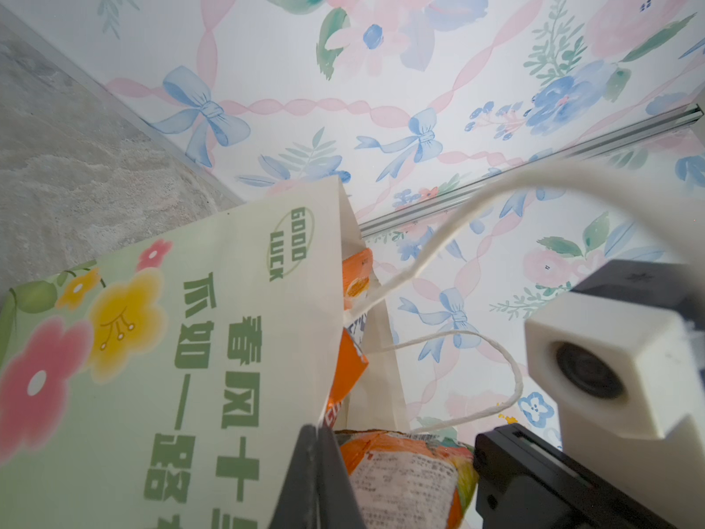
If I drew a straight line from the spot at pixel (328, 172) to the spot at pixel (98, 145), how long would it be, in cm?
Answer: 40.8 centimetres or so.
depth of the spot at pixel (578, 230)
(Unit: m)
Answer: About 0.754 metres from the camera.
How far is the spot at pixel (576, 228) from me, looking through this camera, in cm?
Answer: Looks like 75.6 centimetres.
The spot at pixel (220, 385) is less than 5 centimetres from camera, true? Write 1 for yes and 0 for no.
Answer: 0
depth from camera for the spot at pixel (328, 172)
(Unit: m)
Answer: 0.640 metres or so.
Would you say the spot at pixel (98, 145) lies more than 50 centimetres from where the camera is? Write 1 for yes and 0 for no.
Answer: 0
